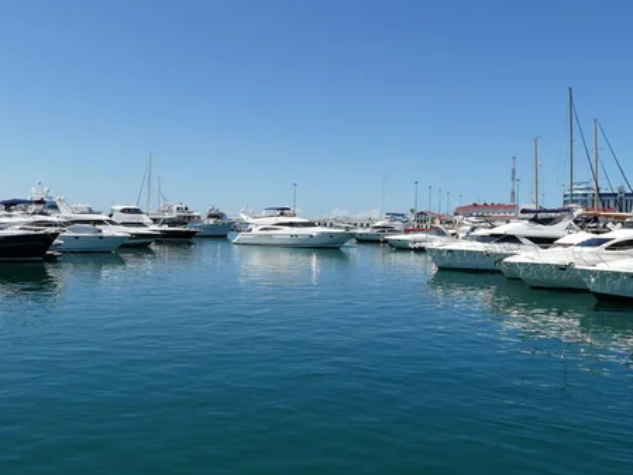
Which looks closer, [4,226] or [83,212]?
[4,226]

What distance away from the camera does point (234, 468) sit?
8271 millimetres

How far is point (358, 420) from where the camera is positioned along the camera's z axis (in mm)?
10330

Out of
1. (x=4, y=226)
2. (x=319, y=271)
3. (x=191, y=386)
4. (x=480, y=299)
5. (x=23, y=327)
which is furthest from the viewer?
(x=4, y=226)

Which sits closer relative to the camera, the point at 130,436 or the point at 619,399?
the point at 130,436

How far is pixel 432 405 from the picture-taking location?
11.3 meters

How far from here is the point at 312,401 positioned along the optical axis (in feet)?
37.2

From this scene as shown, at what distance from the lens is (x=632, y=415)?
11271 mm

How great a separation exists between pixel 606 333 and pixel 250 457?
50.6 ft

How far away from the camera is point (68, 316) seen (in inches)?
790

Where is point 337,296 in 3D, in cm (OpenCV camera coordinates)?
(102, 290, 2709)

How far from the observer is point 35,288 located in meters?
27.3

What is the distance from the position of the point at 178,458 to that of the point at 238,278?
25768 mm

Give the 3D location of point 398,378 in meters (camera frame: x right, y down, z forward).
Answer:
(1.92, 3.33, 13.15)

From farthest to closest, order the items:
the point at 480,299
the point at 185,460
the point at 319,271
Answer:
the point at 319,271 > the point at 480,299 > the point at 185,460

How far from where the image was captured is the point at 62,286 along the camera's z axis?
28.2 meters

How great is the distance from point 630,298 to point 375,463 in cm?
2014

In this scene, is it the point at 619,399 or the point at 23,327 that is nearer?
the point at 619,399

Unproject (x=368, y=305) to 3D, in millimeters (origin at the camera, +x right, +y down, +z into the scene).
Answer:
(2303, 3007, 24668)

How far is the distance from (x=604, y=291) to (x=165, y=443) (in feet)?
71.8

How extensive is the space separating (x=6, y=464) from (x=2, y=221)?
1882 inches

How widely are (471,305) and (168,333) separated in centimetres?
1426

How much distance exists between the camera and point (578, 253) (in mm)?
28919
